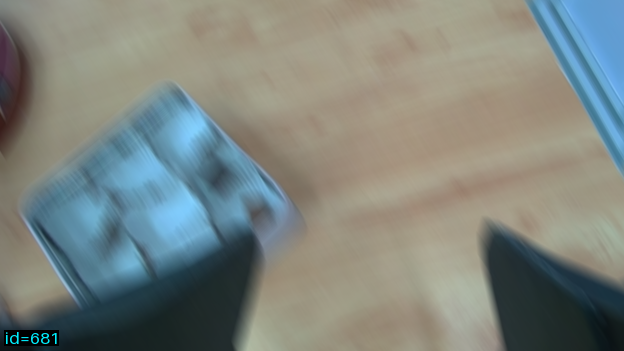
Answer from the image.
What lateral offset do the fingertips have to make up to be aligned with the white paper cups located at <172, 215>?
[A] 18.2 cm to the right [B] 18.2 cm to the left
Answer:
[B] 18.2 cm to the left
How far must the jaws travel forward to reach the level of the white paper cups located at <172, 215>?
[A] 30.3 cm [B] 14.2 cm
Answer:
[B] 14.2 cm
